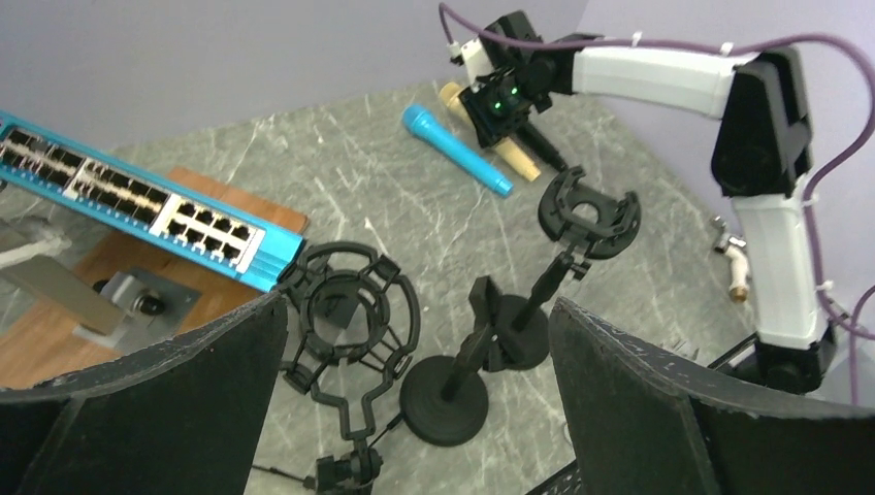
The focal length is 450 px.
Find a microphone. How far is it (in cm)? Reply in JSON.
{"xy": [423, 126], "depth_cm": 77.3}
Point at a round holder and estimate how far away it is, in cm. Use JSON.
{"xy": [445, 422], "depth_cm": 52.2}
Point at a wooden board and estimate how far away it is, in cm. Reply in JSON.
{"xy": [43, 353], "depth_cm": 49.1}
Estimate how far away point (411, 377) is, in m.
0.55
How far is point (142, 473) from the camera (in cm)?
7.6
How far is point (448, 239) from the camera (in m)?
0.69
